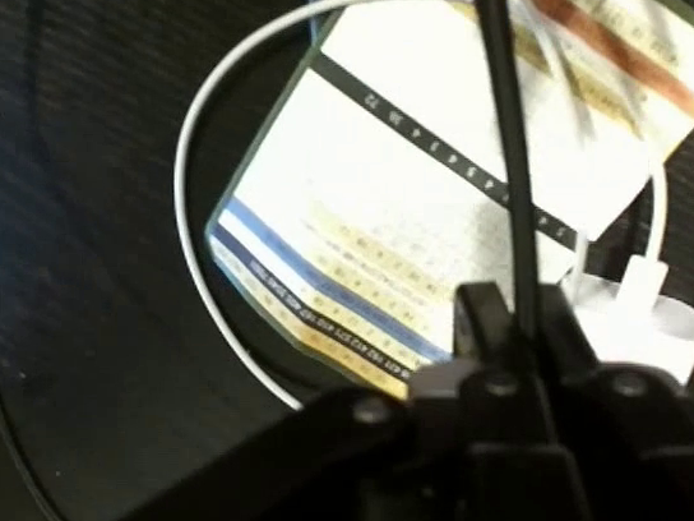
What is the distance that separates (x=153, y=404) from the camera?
0.349 meters

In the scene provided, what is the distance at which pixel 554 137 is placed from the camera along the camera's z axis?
0.266m

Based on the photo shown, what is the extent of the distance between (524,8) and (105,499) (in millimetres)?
250

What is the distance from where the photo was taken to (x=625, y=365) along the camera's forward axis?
0.135 metres

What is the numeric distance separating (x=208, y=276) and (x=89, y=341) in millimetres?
58

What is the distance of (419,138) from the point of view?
0.896 ft

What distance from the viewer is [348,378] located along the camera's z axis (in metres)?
0.312

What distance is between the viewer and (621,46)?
0.256 m

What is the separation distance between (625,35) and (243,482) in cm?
19.3

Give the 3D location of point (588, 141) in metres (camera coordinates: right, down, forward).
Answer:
(0.069, -0.034, 0.265)

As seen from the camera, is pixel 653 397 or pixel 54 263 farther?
pixel 54 263

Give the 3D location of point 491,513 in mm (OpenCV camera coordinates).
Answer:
(15, 25, 94)

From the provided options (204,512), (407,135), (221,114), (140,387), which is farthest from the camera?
(140,387)

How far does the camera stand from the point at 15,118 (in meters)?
0.313

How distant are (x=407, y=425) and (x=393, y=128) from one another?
0.161 m

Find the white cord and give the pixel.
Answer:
[180,176]

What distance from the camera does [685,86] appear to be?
10.19 inches

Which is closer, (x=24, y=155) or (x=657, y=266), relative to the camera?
(x=657, y=266)
